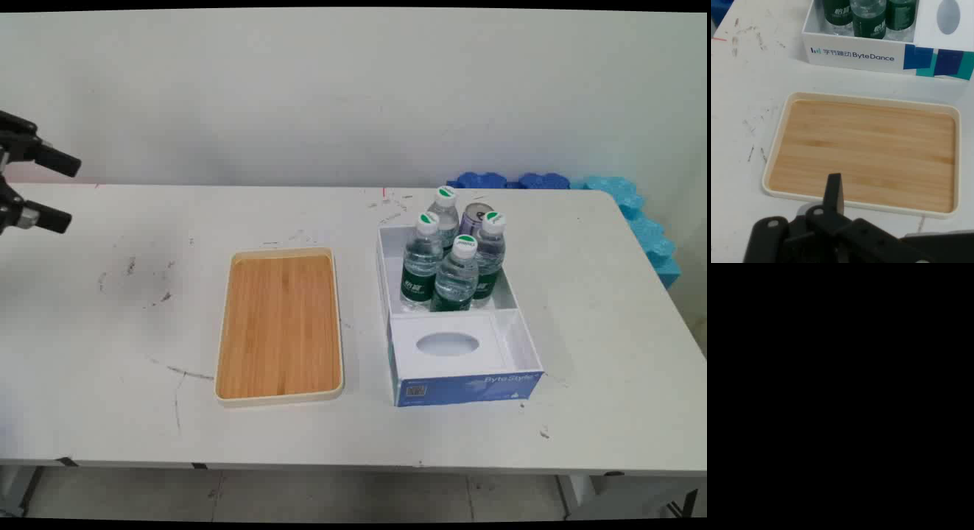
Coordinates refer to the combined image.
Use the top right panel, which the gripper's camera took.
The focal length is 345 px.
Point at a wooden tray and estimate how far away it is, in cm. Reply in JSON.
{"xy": [864, 155], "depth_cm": 56.2}
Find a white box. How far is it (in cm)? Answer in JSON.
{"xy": [890, 54], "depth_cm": 60.4}
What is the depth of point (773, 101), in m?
0.627
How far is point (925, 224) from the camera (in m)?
0.507
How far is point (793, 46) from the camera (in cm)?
68.8
